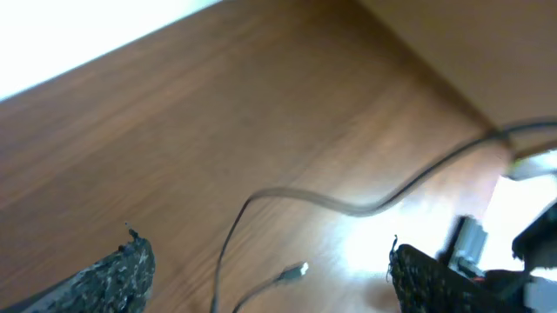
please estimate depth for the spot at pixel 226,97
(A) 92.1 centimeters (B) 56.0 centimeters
(B)
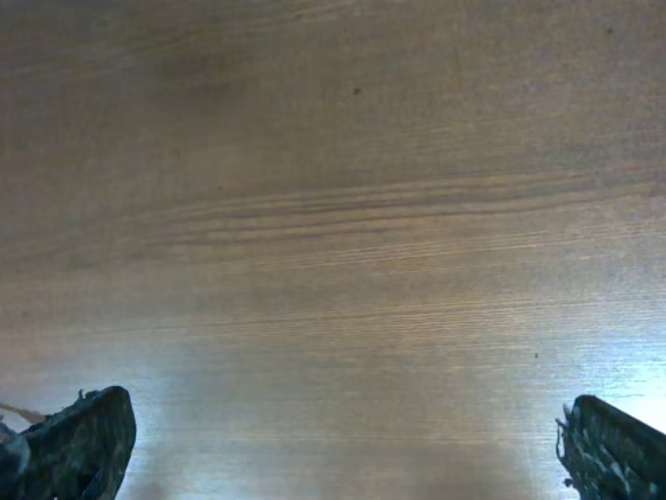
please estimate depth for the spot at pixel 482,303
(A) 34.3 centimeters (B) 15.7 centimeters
(A)
